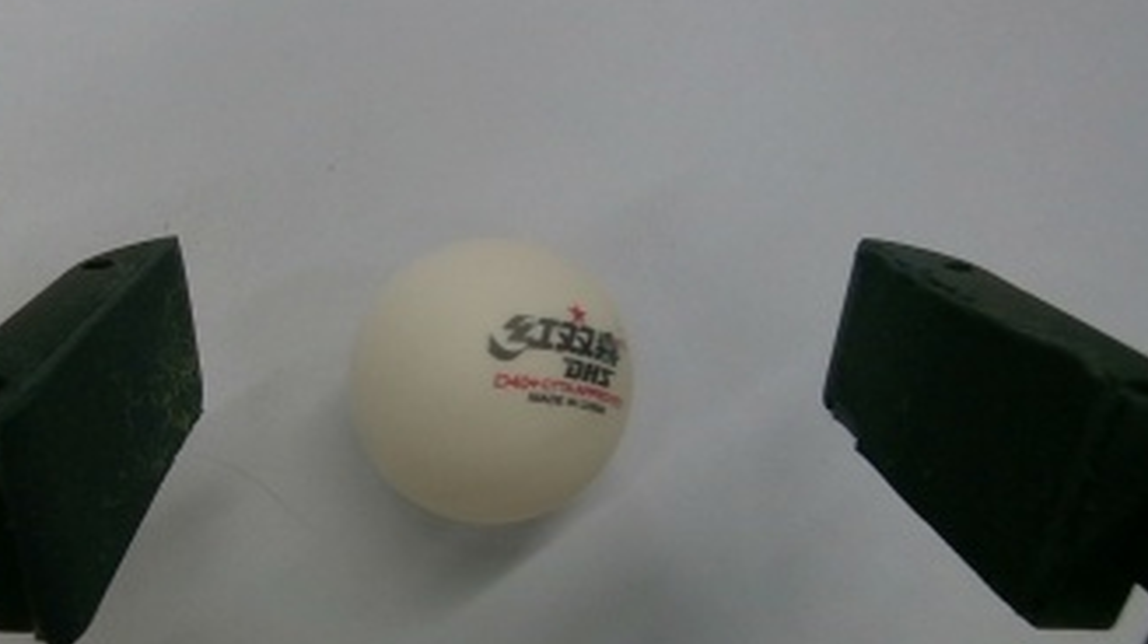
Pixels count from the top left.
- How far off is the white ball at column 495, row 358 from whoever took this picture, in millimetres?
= 87
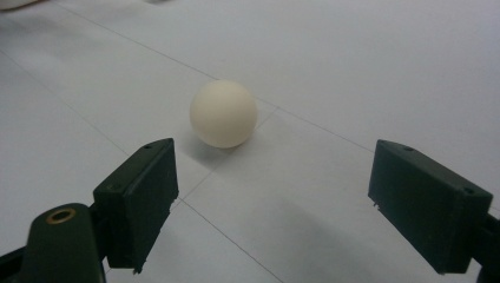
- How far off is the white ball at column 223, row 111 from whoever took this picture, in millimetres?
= 140
